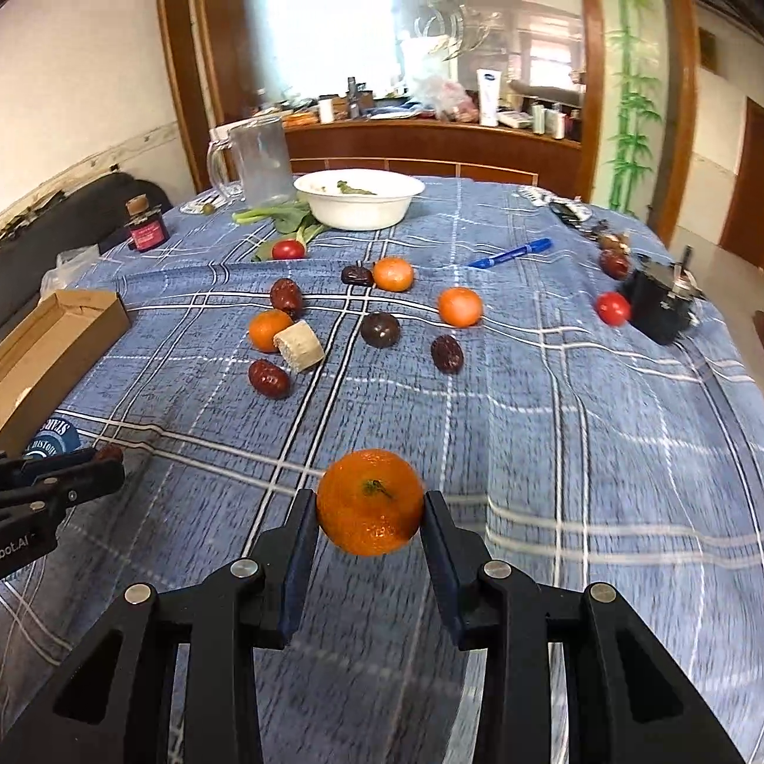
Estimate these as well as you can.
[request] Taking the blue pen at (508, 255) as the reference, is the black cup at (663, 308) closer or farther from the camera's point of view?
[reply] closer
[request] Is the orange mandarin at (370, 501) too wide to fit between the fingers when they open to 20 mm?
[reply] yep
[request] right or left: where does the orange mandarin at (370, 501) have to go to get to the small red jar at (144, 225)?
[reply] left
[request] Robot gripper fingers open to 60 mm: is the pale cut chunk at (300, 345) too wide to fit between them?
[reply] nope
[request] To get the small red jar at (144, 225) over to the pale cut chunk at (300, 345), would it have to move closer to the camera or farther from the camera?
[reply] closer
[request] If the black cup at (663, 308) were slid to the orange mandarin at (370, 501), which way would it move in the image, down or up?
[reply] down
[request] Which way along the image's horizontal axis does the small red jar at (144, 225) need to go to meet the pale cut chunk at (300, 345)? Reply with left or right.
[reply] right
